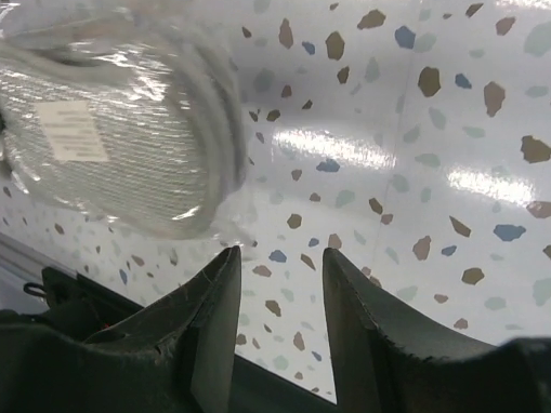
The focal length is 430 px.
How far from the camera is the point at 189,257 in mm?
451

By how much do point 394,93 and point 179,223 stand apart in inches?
6.80

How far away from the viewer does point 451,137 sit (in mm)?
279

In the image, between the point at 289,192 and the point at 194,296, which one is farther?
the point at 289,192

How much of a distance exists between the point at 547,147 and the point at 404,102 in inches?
3.62

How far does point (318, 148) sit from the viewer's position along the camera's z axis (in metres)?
0.332

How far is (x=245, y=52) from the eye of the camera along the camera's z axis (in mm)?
339

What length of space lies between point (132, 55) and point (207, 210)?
0.248 ft

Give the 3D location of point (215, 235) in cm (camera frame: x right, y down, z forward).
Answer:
(-5.7, 2.8, 41.3)

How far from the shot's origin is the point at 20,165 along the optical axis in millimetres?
247

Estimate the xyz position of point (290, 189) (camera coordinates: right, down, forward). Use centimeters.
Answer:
(1.3, -1.4, 35.8)

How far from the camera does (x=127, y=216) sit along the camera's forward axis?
22.5 cm

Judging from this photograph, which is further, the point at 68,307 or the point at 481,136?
the point at 68,307

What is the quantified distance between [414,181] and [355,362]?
24.2cm

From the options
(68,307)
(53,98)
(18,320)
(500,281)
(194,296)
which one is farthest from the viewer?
(68,307)

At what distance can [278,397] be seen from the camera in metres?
0.444

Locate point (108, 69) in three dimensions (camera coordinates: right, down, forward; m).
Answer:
(-0.071, -0.059, 0.183)

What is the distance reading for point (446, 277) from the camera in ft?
1.022

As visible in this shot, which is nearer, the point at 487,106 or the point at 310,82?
the point at 487,106

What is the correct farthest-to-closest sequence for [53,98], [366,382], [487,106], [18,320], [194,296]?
[18,320], [487,106], [53,98], [194,296], [366,382]

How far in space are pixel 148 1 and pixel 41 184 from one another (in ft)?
0.692

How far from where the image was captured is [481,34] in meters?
0.252
